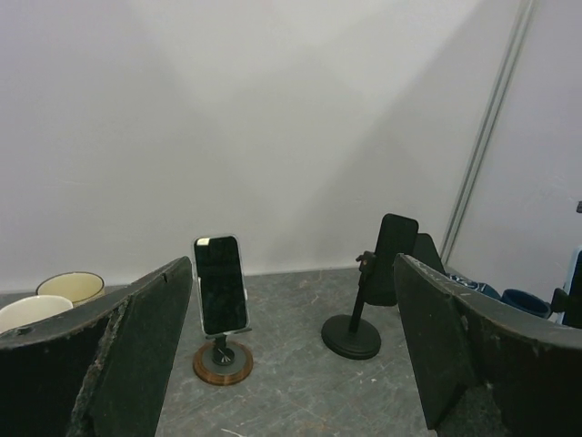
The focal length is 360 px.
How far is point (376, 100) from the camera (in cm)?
83.1
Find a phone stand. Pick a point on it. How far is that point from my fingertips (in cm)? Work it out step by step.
Where the fingertips would meet: pixel (292, 264), depth ≈ 14.9 cm
Phone stand: pixel (223, 363), depth ≈ 55.1 cm
Ahead = object depth - fingertip depth = 55.1 - 14.9 = 40.2 cm
Right of the fingertips ≈ -11.1 cm
Down from the fingertips ≈ 20.4 cm
Total distance = √(ahead² + right² + down²) = √(40.2² + (-11.1)² + 20.4²) = 46.4 cm
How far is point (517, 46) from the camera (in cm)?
90.0
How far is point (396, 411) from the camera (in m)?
0.530
